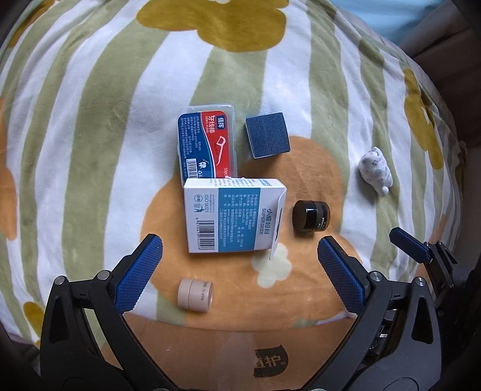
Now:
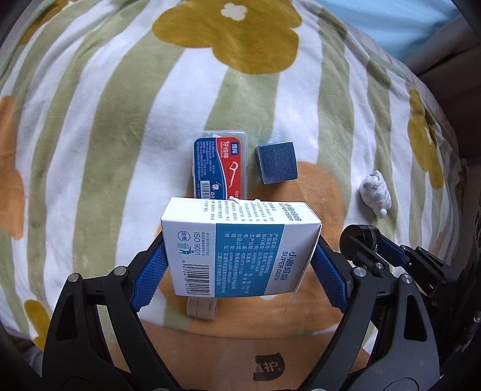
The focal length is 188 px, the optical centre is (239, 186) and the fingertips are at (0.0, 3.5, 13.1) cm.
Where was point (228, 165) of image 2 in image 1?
[215, 141]
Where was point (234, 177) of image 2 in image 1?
[222, 153]
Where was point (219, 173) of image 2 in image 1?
[206, 150]
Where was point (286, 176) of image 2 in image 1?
[278, 148]
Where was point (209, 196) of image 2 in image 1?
[196, 176]
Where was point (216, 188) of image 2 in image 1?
[204, 166]
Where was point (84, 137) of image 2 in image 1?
[70, 126]
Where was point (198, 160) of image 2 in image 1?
[183, 137]
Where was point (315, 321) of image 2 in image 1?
[319, 309]
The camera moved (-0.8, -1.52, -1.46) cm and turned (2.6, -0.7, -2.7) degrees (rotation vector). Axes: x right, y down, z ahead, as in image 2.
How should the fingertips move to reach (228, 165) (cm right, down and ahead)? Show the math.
In image 1: (215, 141)
Lens distortion: too large to triangulate
Depth: about 18.2 cm
Right of the camera = (x - centre x) * depth / focal length = (228 - 239) * 18.2 / 188 = -1.1 cm
Down from the camera = (y - centre y) * depth / focal length = (165 - 186) * 18.2 / 188 = -2.0 cm
Offset = (right, down, depth) - fingertips = (-1.1, -2.0, 18.2) - (0.0, 3.5, 13.1) = (-1.1, -5.5, 5.1) cm
If I closed now, would that point be between the fingertips? no
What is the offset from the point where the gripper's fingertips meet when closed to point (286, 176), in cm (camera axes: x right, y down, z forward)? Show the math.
In image 1: (278, 148)
Lens distortion: small
With the camera's turn undone = (278, 148) rotated by (-2.6, 0.7, 2.7) degrees = (282, 159)
Parallax in y = 159 - 176 = -17 px
Pixels from centre = 159 - 186 = -27 px
Depth = (focal length * move down - pixels from centre * move ahead) / parallax = (188 * (-1.52) - (-27) * (-1.46)) / (-17) = (-285.76 - 39.42) / (-17) = -325.18 / (-17) = 19.1 cm
Right of the camera: about 4.9 cm
Down from the camera: about -1.1 cm
Offset = (right, down, depth) - fingertips = (4.9, -1.1, 19.1) - (0.0, 3.5, 13.1) = (4.9, -4.6, 6.0) cm
If I closed now, would that point be between the fingertips? no
